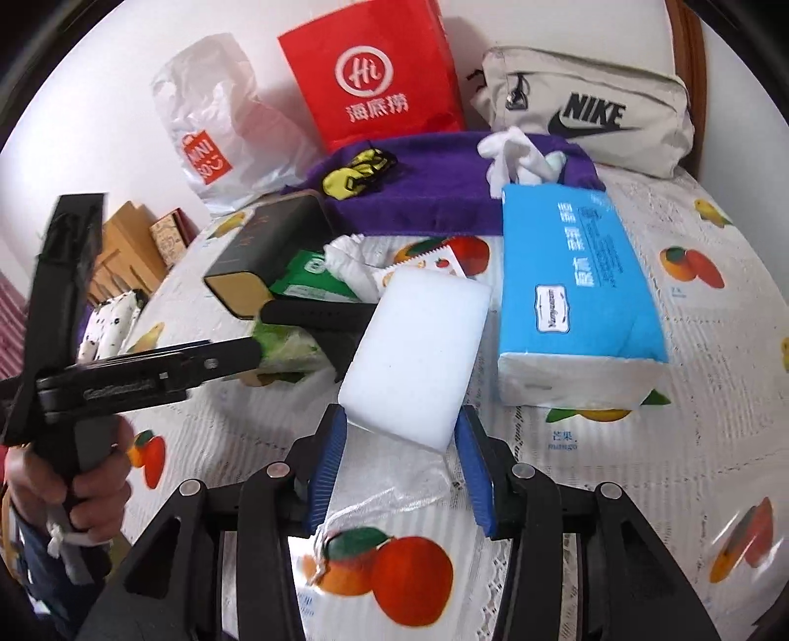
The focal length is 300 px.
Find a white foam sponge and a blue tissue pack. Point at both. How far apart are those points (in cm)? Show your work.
White foam sponge: at (409, 373), depth ≈ 11.8 cm
Blue tissue pack: at (582, 341), depth ≈ 11.4 cm
Gap in the image plane ≈ 7.6 cm
Depth gap = 11.8 - 11.4 = 0.4 cm
Straight-line distance = √(gap in the image plane² + depth gap²) = √(7.6² + 0.4²) = 7.6 cm
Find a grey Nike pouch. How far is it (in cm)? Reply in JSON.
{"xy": [546, 101], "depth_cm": 28.0}
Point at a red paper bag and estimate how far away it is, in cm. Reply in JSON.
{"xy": [401, 83], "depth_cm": 31.9}
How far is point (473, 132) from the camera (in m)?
0.35
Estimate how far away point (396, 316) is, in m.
0.14
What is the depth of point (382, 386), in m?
0.12
